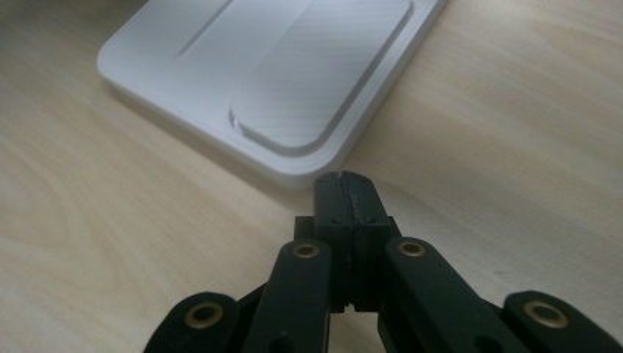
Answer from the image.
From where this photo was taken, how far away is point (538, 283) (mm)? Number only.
107
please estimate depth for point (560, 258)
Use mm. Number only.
109
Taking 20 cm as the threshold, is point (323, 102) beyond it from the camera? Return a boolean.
False
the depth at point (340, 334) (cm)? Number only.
10.2
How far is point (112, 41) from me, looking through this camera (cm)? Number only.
14.8
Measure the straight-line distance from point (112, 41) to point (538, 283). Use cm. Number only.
20.1
